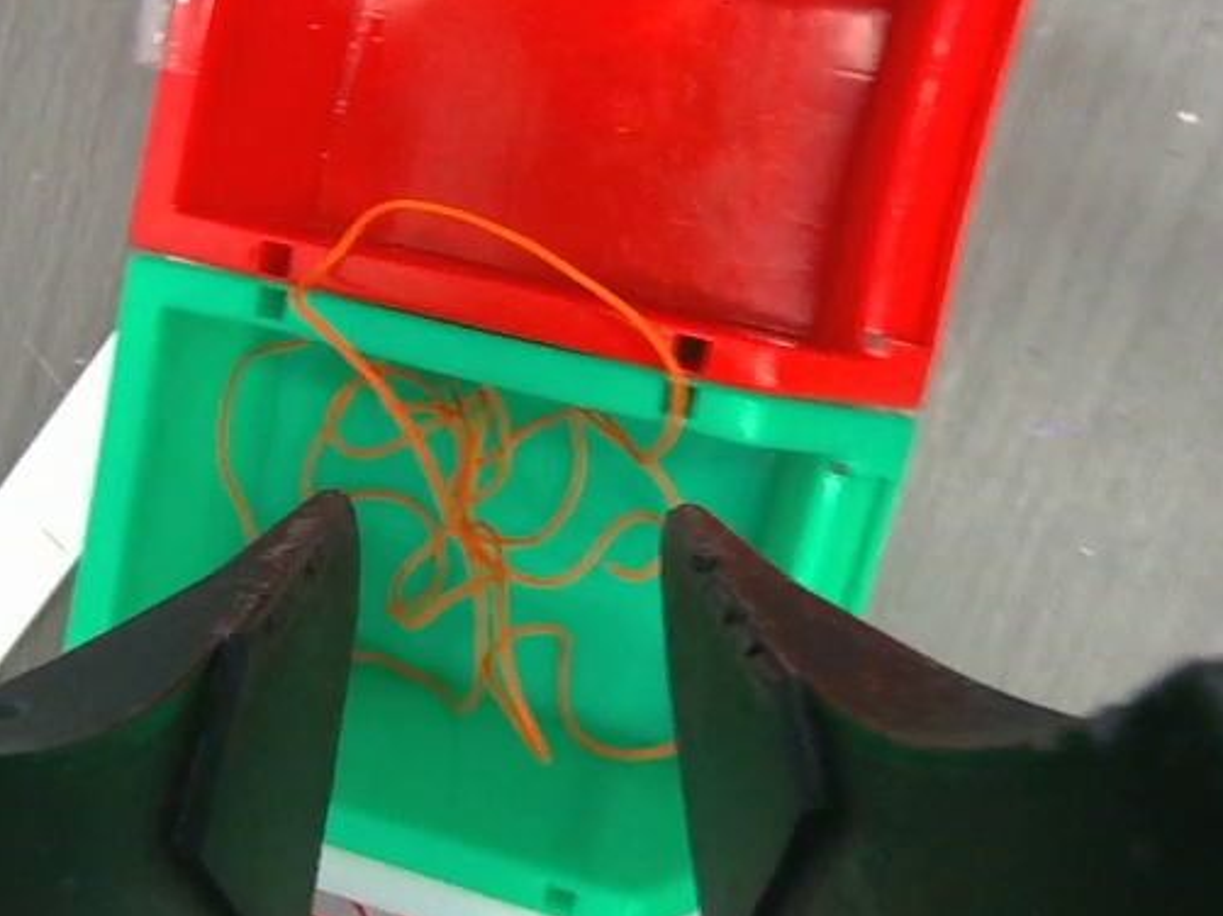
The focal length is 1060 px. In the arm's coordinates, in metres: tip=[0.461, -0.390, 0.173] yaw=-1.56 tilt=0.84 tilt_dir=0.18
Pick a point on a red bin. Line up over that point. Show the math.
Red bin: at (617, 20)
Where the gripper would land: (609, 427)
Offset right in the picture ≈ 0.003 m
Offset up in the picture ≈ 0.109 m
Picture right, in the arm's axes = (cos(yaw), sin(yaw)) = (cos(-1.56), sin(-1.56)) = (0.011, -1.000)
Picture up, in the arm's axes = (-sin(yaw), cos(yaw)) = (1.000, 0.011)
Move = offset right × picture right + offset up × picture up = 0.003 × (0.011, -1.000) + 0.109 × (1.000, 0.011) = (0.109, -0.002) m
Goal = tip + move = (0.461, -0.390) + (0.109, -0.002) = (0.570, -0.392) m
Length of the move = √(0.109² + (-0.002)²) = 0.109 m
Lined up before moving (within 0.02 m)? 0.109 ≥ 0.02, so no
